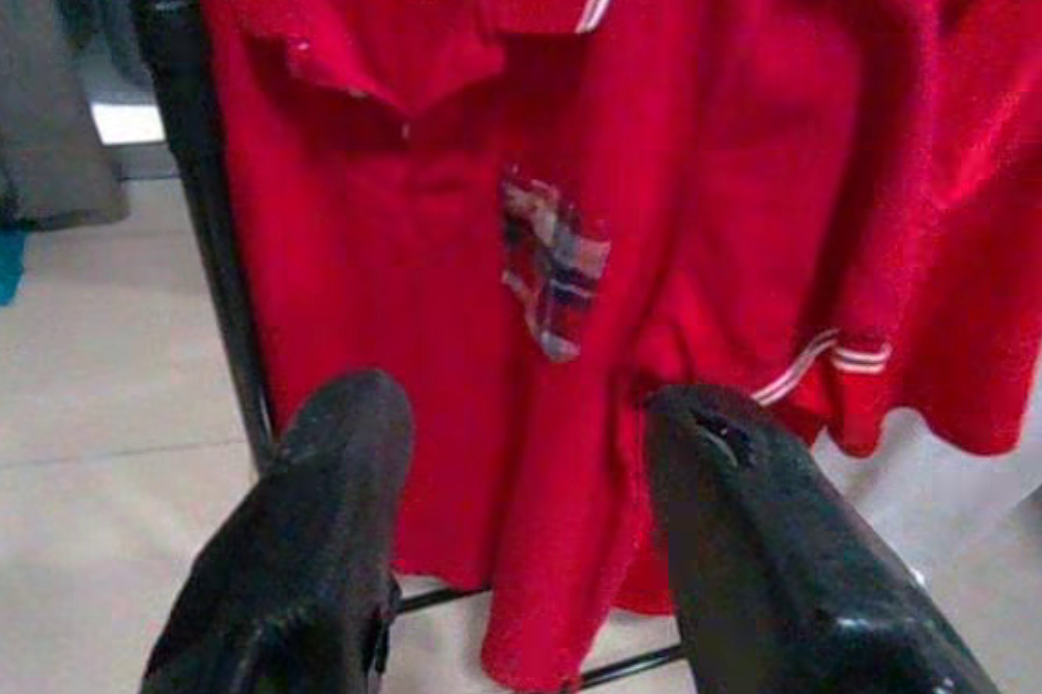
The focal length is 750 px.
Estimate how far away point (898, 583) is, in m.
0.060
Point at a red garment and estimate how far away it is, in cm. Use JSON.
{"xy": [619, 167], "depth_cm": 30.2}
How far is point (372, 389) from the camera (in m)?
0.090
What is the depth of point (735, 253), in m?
0.316
